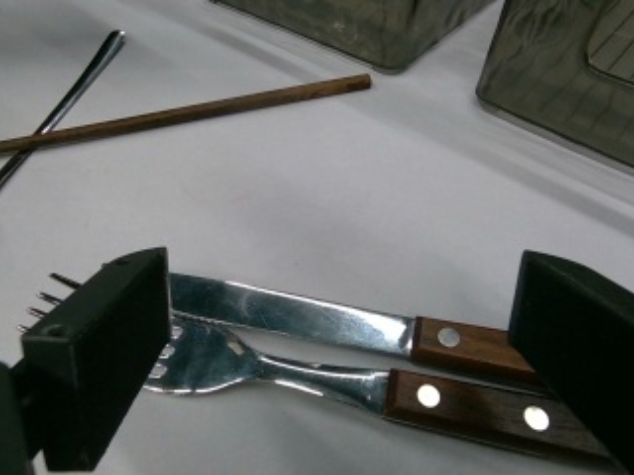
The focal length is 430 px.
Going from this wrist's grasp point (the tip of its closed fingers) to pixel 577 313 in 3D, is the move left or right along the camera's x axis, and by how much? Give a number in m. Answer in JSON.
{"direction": "right", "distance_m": 0.041}

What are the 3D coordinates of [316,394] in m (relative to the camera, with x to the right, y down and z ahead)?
(0.000, 0.045, 0.124)

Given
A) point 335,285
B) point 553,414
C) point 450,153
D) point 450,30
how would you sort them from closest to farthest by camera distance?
1. point 553,414
2. point 335,285
3. point 450,153
4. point 450,30

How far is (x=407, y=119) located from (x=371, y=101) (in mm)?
20

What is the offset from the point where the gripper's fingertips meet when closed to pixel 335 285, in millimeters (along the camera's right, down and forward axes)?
(3, 10, 33)

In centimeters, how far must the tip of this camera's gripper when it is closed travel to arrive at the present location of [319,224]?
5.0

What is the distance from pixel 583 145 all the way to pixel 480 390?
120 mm

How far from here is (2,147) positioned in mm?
191

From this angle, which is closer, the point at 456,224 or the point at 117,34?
the point at 456,224

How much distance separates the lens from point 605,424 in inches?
2.79

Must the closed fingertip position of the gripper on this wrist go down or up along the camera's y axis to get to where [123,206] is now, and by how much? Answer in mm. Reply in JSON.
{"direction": "up", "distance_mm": 19}

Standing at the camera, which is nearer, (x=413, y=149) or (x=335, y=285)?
(x=335, y=285)

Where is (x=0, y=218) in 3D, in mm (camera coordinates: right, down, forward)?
(-128, -8, 168)

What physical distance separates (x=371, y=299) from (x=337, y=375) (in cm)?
2.9

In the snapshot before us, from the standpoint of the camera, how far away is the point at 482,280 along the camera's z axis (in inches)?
5.73

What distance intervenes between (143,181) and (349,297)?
100 mm

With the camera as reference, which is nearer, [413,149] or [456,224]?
[456,224]

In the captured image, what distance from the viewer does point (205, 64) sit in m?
0.227

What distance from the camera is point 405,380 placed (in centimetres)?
11.8

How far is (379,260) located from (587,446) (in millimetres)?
76

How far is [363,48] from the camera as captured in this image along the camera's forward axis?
0.703ft

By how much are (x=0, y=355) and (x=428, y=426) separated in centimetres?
13.3

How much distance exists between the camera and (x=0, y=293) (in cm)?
14.7

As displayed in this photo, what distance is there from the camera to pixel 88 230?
163mm

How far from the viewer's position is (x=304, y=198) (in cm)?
16.9

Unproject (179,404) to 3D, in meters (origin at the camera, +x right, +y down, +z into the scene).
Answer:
(-0.040, 0.049, 0.123)

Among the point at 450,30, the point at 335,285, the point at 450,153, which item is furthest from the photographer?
the point at 450,30
